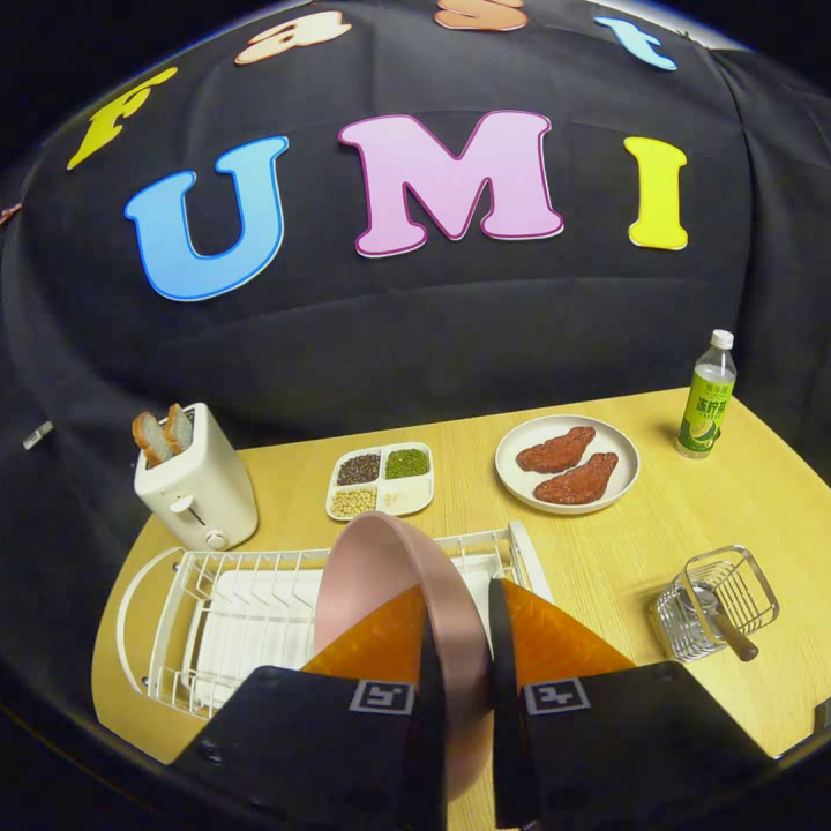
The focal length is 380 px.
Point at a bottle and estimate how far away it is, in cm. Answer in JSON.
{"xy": [711, 384], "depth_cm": 43.0}
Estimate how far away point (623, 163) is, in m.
0.470
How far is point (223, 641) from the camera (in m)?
0.298
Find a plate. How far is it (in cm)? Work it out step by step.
Position in the image: (552, 425)
Endpoints: (495, 464), (639, 464)
Size in pixels = 639 - 495 = 144 px
Real size ≈ 20.6 cm
Distance from the camera = focal length * real size / size in pixels = 380 * 20.6 / 144 = 54.4 cm
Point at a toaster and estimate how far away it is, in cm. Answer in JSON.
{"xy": [193, 488], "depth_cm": 35.6}
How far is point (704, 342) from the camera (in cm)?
76.4
